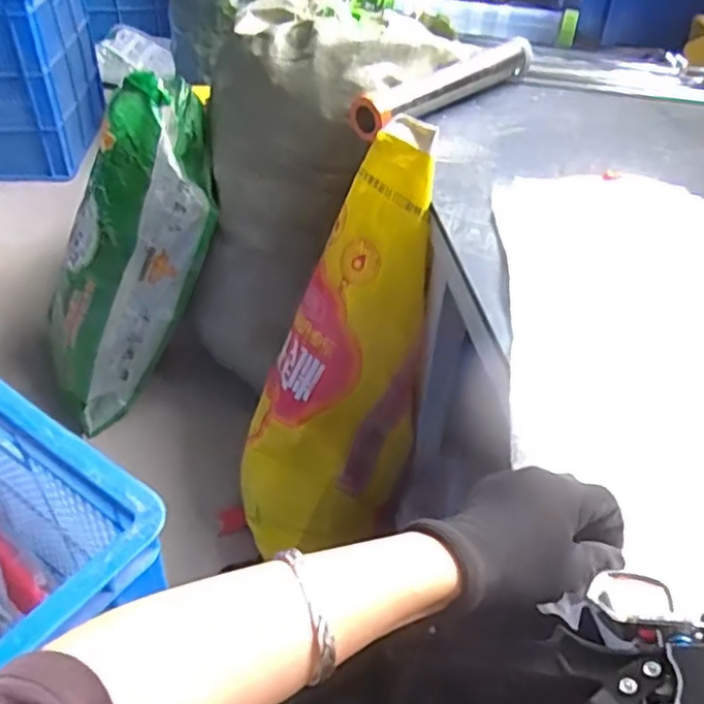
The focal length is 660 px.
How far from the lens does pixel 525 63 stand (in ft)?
3.453

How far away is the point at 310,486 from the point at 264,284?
34.5 centimetres

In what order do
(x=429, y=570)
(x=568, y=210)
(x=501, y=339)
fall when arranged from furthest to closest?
(x=568, y=210), (x=501, y=339), (x=429, y=570)

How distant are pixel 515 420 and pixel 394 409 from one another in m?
0.384

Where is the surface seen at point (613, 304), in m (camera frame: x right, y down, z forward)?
(0.267, -0.049, 0.676)

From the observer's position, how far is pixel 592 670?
362mm

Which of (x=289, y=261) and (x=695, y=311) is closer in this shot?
(x=695, y=311)

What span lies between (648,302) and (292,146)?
557 mm

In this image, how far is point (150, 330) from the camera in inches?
45.91

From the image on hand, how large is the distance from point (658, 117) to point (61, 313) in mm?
1053

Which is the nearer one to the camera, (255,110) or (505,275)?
(505,275)

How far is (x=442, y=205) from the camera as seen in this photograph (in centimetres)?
79.3

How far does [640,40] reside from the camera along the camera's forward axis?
46.55 inches

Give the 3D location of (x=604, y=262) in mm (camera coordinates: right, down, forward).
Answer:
(272, -96, 714)

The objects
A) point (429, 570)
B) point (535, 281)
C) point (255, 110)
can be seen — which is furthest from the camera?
point (255, 110)

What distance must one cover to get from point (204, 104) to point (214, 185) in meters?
0.135

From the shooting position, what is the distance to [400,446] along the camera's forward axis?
3.112 feet

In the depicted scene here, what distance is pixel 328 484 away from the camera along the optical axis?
0.957 meters

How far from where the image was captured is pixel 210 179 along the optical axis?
108.4 cm

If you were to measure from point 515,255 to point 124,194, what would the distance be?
0.657 metres

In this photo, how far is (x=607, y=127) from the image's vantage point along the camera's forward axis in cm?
96.0

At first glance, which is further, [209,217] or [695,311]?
[209,217]

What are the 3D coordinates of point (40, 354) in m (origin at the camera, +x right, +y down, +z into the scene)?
(-0.608, 0.005, 1.294)
